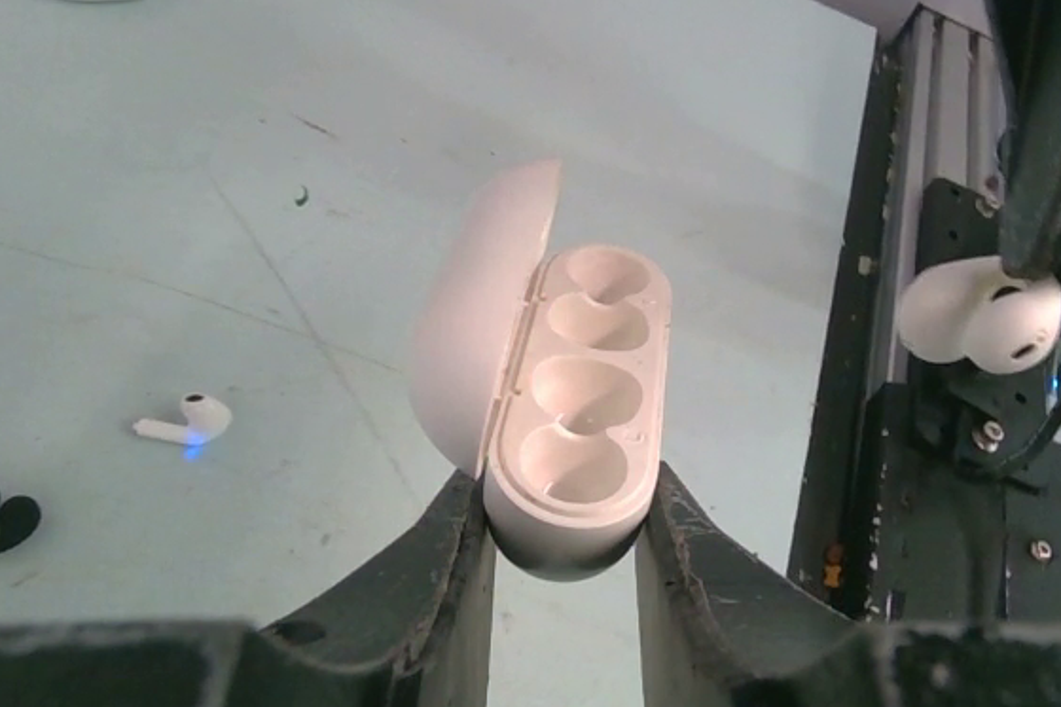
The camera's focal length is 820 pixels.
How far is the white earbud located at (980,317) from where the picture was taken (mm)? I'd estimate 131 millimetres.
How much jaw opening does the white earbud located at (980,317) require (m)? Best guess: 0.018 metres.
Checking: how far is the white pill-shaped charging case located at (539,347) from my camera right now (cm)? The depth is 12.8 centimetres.
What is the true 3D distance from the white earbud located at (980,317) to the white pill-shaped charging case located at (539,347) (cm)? Looks like 7.1 centimetres.
